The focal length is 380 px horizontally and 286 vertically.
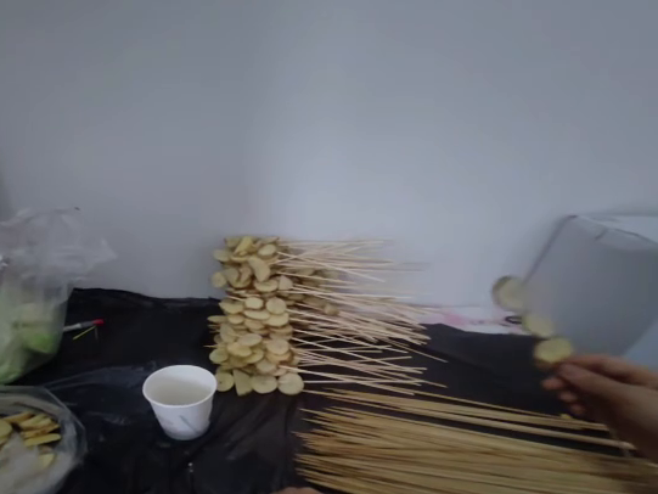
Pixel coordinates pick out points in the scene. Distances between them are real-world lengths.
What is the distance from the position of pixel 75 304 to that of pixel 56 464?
0.429m

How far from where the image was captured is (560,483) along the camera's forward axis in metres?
0.352

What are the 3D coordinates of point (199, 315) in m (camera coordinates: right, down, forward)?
(-0.218, 0.150, 0.616)

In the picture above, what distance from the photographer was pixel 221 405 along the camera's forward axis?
394 mm

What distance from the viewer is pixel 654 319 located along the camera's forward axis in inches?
20.53

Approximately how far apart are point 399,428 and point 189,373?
9.33 inches

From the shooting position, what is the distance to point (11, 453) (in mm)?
249

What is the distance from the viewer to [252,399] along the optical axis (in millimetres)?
414

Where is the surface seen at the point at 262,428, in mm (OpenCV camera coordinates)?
(-63, 254, 365)

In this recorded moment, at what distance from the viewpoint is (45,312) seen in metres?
0.382

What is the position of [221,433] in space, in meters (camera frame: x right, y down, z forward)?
(-0.105, 0.257, 0.346)

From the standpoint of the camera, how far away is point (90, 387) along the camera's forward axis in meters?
0.367

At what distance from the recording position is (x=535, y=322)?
381 mm

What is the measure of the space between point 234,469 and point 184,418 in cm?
8.0

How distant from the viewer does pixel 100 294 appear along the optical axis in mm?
642
